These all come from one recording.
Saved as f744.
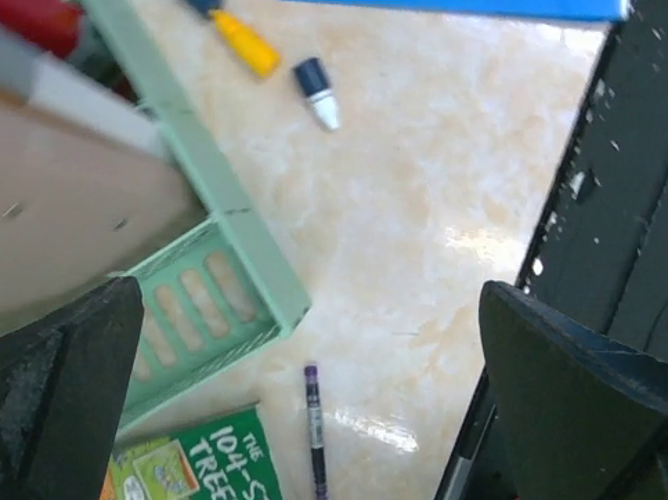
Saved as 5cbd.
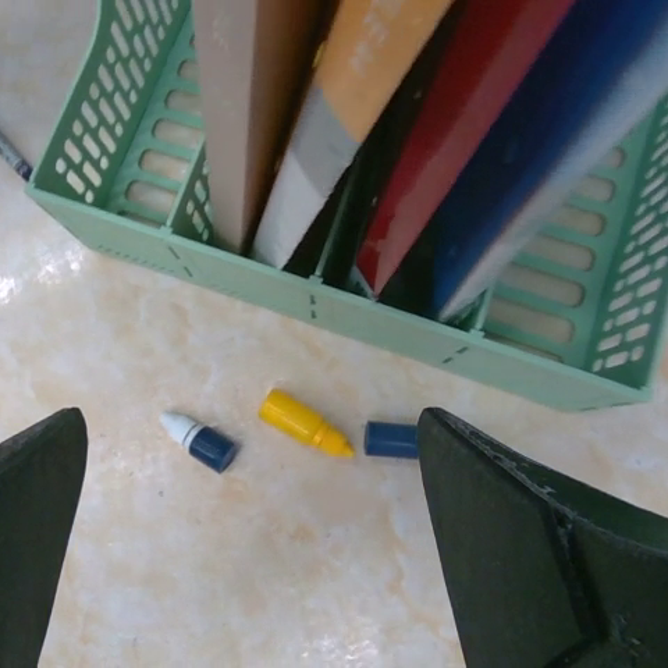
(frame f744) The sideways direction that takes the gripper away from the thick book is right.
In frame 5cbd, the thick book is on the right.
